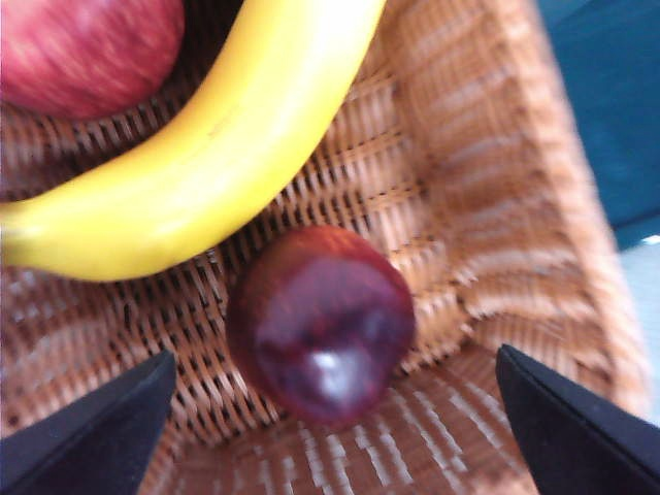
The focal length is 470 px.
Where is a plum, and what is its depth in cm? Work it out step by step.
Pixel: (323, 325)
Opposite edges: (272, 400), (368, 244)
Size in pixels = sqrt((368 - 272)^2 + (400 - 244)^2) = 183 px
Physical size ≈ 5.6 cm
Distance = focal length * physical size / size in pixels = 470 * 5.6 / 183 = 14.4 cm
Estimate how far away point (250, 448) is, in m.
0.19
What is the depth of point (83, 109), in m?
0.14
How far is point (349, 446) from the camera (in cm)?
17.2
